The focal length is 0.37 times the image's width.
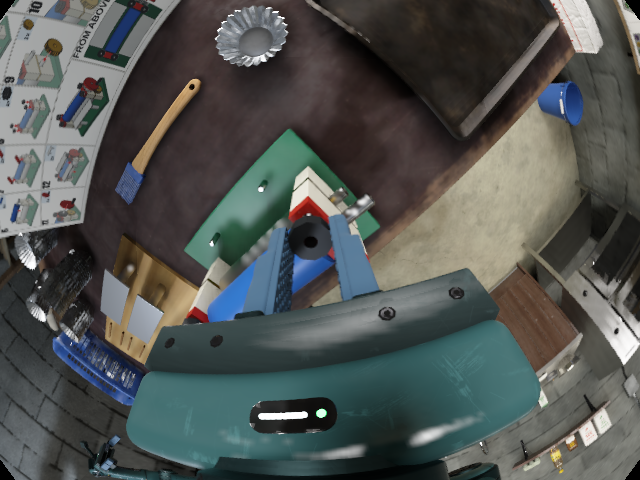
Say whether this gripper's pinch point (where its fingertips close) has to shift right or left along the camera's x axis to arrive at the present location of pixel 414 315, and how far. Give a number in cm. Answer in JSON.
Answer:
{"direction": "right", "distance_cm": 3.0}

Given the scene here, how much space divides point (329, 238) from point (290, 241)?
0.02 metres

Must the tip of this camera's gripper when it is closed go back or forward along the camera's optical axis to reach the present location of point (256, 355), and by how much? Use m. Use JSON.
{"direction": "back", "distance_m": 0.097}

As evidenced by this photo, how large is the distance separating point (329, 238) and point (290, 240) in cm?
2.4

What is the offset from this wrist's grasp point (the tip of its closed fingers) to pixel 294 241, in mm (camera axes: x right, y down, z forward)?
(-10, 5, -10)

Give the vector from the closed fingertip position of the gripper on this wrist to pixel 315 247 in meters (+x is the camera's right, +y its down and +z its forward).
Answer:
(0.003, 0.008, -0.007)

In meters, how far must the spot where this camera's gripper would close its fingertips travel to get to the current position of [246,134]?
0.18

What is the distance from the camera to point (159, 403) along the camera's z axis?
4.2cm

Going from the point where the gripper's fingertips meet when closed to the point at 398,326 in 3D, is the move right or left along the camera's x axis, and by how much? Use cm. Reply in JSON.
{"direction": "right", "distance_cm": 2.6}

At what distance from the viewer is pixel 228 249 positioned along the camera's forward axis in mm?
309

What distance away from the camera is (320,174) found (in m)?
0.26

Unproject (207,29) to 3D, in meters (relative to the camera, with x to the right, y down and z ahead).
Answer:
(-0.133, -0.250, 0.174)

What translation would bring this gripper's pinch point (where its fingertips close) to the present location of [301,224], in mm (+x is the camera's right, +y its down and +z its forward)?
(-5, -5, -15)

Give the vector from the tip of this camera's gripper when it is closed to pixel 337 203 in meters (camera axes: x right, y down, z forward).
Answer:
(0.024, -0.033, 0.082)

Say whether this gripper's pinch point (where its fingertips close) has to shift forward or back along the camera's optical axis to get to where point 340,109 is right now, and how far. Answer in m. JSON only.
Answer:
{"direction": "forward", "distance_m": 0.088}

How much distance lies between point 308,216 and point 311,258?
0.03 meters

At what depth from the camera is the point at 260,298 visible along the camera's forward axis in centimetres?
9.3

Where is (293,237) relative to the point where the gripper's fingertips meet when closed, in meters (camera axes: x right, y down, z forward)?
(-0.010, 0.002, -0.011)

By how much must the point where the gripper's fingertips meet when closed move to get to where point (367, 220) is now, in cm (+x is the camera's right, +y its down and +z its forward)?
(6.7, -2.1, 14.3)

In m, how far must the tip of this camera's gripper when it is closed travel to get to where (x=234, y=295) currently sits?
0.11
